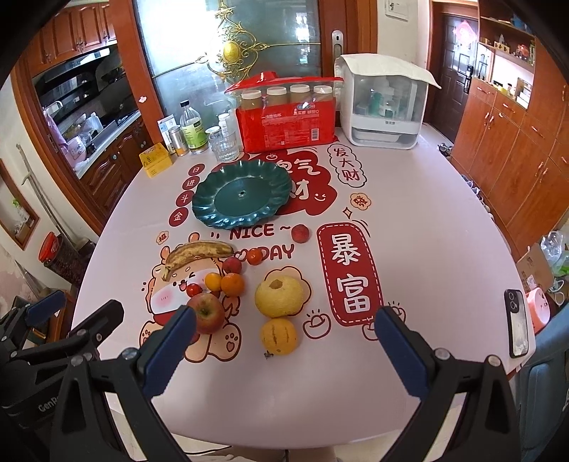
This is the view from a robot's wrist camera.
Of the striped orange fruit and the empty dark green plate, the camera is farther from the empty dark green plate.
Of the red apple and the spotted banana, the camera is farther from the spotted banana.
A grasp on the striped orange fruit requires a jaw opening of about 5.1 centimeters.
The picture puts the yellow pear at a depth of 29.3 centimeters.
